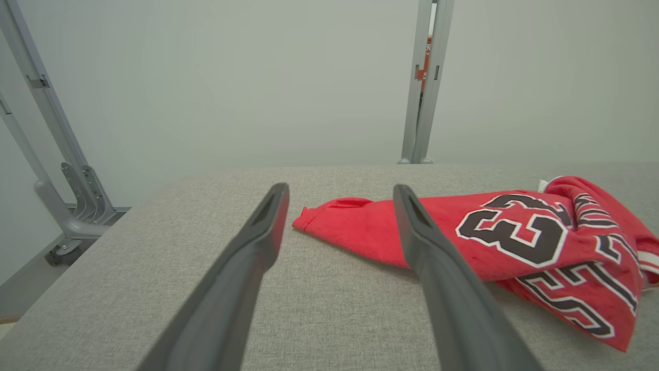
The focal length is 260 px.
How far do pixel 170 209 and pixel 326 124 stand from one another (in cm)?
46.3

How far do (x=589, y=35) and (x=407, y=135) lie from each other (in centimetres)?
50.1

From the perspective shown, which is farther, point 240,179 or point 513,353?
point 240,179

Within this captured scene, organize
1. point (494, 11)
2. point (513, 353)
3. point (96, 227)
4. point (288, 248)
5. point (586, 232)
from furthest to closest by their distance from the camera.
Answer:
point (96, 227)
point (494, 11)
point (288, 248)
point (586, 232)
point (513, 353)

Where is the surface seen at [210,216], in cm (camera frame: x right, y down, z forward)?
(-15.6, 4.1, 34.4)

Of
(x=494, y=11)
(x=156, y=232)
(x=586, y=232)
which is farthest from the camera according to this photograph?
(x=494, y=11)

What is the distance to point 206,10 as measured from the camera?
1.915 ft

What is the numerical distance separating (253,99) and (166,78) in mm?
229

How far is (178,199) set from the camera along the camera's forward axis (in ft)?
1.293

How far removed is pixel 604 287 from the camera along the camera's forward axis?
0.172 m

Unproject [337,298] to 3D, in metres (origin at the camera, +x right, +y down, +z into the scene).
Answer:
(0.007, 0.101, 0.233)

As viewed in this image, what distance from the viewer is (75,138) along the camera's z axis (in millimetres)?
750

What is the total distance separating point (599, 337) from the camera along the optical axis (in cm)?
17.4

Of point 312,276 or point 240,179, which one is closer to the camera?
point 312,276

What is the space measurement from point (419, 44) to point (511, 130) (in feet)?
1.209

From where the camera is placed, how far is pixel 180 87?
2.212 ft

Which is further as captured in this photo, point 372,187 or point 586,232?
point 372,187

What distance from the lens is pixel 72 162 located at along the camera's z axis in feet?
2.573

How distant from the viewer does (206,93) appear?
682mm

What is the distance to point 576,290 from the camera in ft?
0.590

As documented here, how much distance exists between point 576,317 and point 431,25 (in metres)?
0.639

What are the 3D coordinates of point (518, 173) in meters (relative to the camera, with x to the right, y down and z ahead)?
(0.314, -0.020, 0.421)

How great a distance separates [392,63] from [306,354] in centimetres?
64.4
